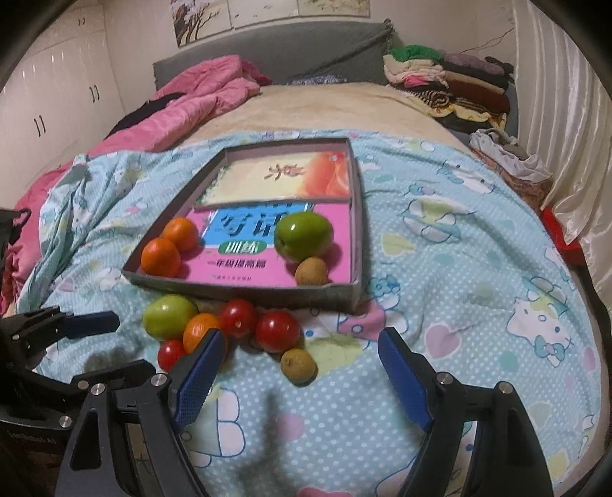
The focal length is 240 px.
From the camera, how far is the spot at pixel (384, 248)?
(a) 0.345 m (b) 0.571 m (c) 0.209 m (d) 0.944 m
c
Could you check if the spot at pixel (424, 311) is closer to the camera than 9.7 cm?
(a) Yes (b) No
b
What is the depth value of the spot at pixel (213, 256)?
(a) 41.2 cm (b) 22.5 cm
b
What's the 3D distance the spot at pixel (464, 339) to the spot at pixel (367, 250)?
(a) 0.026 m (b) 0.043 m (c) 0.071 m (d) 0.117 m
d
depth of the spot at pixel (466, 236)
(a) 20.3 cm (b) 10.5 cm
a
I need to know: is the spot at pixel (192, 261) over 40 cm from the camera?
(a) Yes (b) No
b
